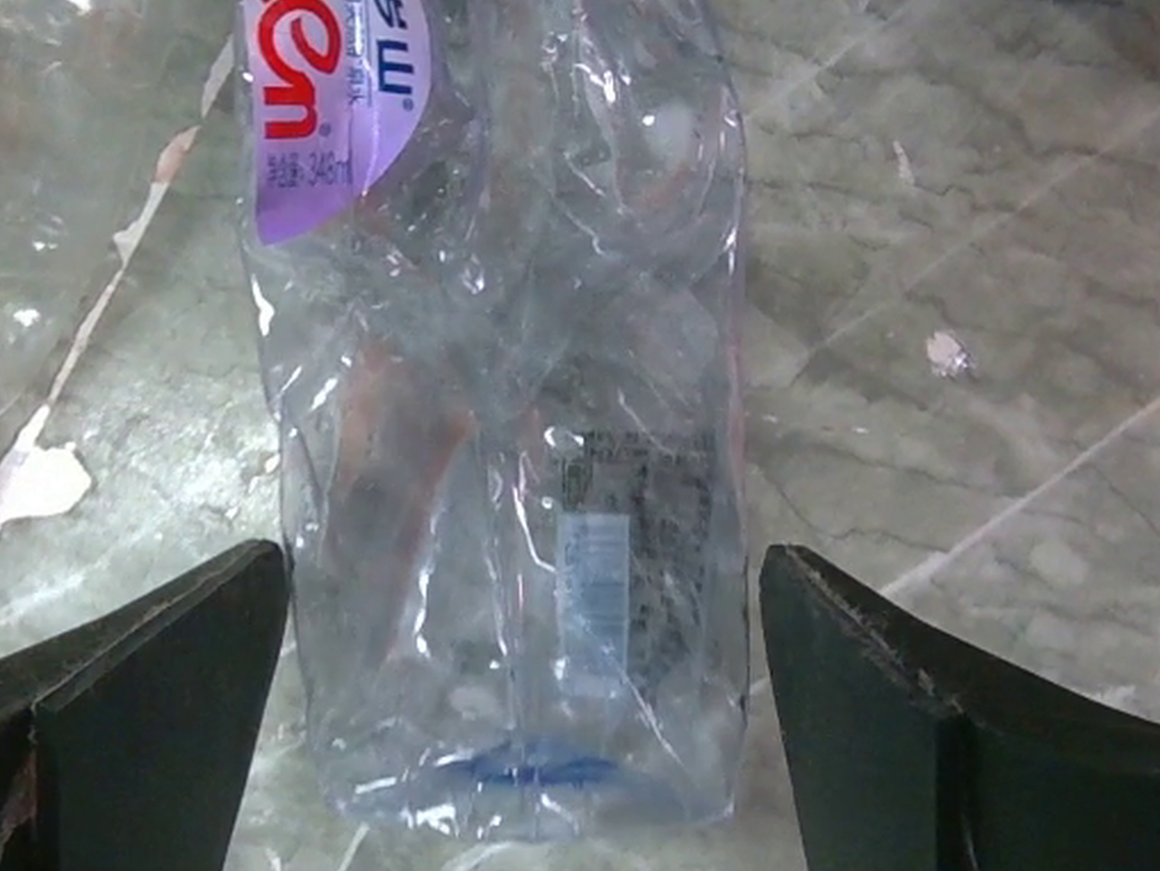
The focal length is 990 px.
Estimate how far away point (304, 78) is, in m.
0.126
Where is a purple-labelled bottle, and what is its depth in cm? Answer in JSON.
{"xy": [513, 470], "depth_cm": 15.4}
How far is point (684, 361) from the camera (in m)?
0.153
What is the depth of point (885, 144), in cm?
14.8
